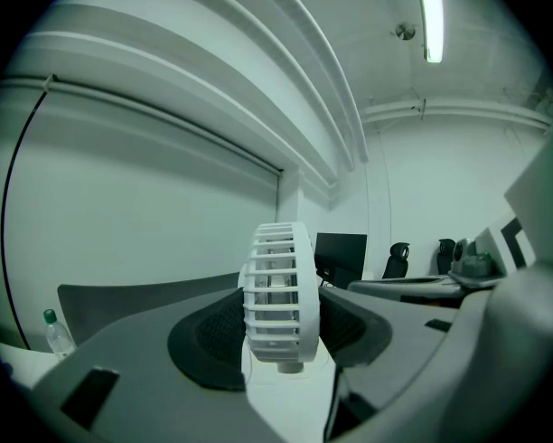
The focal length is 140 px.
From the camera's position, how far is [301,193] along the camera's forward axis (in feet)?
3.780

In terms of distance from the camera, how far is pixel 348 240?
0.808 metres

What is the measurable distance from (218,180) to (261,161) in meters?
0.410

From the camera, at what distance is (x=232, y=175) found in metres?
0.849

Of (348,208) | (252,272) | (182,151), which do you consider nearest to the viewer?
(252,272)

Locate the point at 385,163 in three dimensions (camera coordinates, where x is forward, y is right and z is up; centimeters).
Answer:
(150.7, 151.0, 81.2)

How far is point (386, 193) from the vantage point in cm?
148.9

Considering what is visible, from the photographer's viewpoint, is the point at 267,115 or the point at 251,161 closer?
the point at 267,115

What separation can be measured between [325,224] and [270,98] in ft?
4.896

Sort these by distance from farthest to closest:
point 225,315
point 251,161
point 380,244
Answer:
point 380,244, point 251,161, point 225,315

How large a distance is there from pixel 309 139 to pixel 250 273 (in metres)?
1.281

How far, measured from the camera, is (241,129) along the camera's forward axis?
703 mm

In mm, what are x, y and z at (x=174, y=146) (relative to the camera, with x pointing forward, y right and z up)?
(553, -522, 387)

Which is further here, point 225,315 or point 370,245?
point 370,245

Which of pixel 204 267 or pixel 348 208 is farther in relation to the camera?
pixel 348 208

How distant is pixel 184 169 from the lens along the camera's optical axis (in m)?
0.607

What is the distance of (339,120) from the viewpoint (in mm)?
1675

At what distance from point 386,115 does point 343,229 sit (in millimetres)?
1661

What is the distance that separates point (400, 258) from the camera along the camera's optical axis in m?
0.933

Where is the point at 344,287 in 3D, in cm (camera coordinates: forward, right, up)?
(73.7, 41.7, -40.3)

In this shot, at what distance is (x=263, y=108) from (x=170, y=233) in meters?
0.923

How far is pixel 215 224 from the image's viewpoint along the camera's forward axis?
0.755 metres

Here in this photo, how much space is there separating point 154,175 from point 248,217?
612 millimetres
